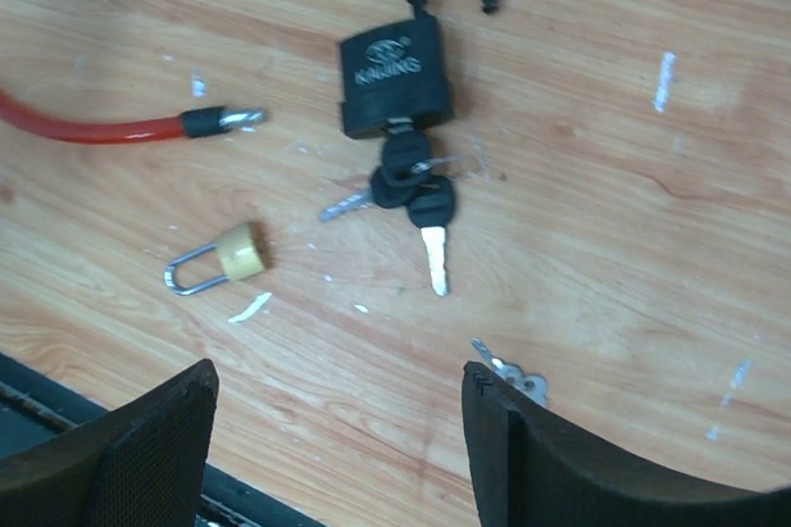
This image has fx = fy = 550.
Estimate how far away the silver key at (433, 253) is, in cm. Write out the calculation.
Actual size ≈ 3.5 cm
Edge pixels: (433, 227), (435, 292)
Size in the image = √((435 − 433)² + (292 − 227)²) = 65 px
Distance from the camera = focal length × actual size / size in the image = 550 × 3.5 / 65 = 29.6 cm
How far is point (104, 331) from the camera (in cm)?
37.7
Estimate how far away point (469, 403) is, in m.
0.137
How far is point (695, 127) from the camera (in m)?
0.255
